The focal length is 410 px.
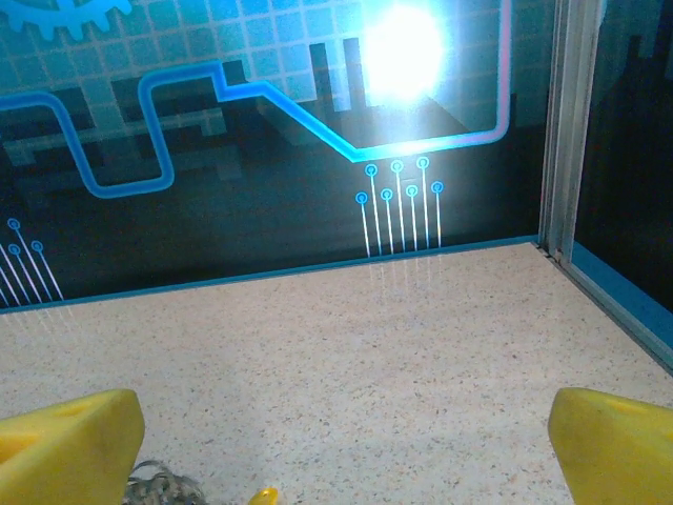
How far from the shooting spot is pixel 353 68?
526mm

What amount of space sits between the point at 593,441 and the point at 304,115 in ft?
1.742

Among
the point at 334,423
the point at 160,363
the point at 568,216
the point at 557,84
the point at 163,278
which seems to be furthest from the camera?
the point at 163,278

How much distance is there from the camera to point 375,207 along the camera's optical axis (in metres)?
0.607

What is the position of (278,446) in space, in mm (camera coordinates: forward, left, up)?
(336, 49, -156)

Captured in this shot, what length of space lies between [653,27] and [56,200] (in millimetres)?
758

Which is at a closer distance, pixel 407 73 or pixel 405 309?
pixel 405 309

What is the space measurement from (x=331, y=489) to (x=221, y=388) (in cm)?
16.2

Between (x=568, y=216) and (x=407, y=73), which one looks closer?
(x=407, y=73)

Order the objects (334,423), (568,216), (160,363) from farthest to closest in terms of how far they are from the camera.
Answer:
(568,216) → (160,363) → (334,423)

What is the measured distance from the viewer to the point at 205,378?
0.426 meters

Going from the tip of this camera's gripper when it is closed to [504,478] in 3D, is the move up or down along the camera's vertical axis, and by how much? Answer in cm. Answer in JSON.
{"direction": "down", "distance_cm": 12.0}

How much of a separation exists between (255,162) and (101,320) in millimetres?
304

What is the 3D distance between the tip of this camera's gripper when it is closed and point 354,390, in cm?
30.0

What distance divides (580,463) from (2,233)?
773mm

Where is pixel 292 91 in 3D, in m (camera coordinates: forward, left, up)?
(0.537, 0.059, 0.217)

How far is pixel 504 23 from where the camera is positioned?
50.4 centimetres

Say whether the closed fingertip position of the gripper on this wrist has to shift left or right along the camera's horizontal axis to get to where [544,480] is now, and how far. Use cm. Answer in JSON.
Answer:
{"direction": "right", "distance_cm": 14.0}

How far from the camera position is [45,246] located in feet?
2.053

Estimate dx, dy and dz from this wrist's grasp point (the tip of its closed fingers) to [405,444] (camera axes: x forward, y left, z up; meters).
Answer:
(0.228, -0.051, -0.112)

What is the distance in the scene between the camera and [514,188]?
0.597 m

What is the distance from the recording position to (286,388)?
0.395 m

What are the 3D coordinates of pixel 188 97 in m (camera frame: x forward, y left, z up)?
(0.539, 0.196, 0.210)

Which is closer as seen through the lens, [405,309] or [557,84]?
[405,309]

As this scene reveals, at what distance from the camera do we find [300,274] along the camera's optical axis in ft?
1.967

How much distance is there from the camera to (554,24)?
1.643 feet

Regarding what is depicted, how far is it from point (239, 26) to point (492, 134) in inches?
14.10
